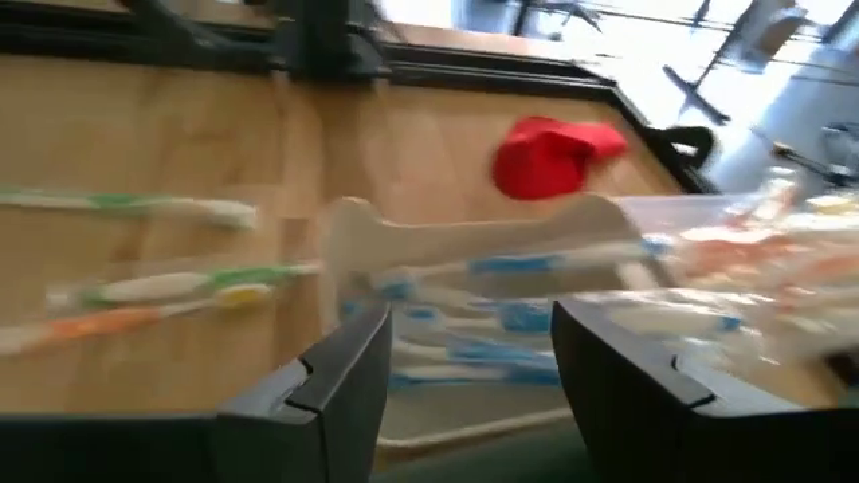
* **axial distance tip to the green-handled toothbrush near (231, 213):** 0.210 meters
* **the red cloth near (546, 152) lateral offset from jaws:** right 0.092 meters
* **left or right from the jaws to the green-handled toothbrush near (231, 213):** left
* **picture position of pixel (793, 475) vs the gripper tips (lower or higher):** lower
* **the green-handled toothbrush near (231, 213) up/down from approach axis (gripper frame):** down 0.039 meters
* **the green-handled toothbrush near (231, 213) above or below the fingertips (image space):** above
